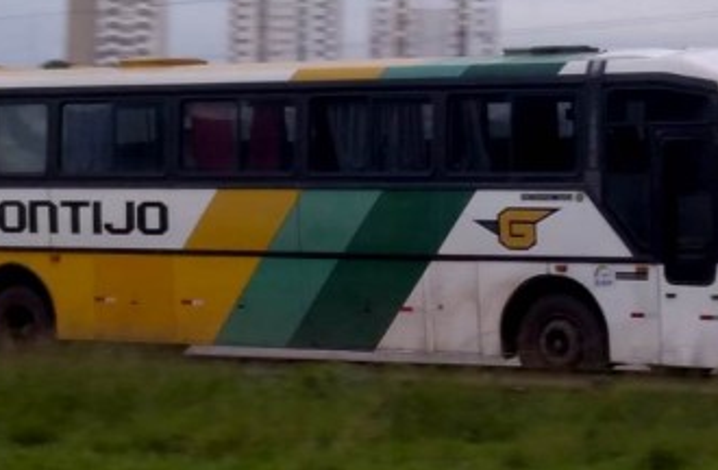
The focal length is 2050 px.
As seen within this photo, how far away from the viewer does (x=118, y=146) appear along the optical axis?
2112 centimetres

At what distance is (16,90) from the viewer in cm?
2178

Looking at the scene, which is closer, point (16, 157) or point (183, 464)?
point (183, 464)

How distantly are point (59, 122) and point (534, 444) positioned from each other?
947cm

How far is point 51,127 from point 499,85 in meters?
5.28

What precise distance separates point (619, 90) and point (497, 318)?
239 cm

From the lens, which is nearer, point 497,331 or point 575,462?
point 575,462

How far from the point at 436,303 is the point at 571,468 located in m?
6.21

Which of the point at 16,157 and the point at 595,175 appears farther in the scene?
the point at 16,157

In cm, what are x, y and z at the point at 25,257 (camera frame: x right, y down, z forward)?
(-354, 24, 2166)

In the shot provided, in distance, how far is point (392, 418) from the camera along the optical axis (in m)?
14.6

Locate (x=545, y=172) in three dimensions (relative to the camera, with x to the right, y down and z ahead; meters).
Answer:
(1.68, -0.56, 18.50)

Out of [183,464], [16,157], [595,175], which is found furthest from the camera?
[16,157]

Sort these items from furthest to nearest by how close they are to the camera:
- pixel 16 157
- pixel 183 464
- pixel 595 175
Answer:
pixel 16 157 → pixel 595 175 → pixel 183 464

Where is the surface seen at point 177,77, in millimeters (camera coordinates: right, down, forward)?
(-1857, -1612, 20875)

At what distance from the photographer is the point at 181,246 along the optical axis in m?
20.6

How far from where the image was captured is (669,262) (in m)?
17.9

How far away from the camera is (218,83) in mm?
20519

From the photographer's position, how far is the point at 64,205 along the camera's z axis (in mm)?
21367

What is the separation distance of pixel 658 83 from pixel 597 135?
71 cm

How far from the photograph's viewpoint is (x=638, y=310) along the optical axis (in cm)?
1804

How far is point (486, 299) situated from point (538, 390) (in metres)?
3.15

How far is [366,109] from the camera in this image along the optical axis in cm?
1968
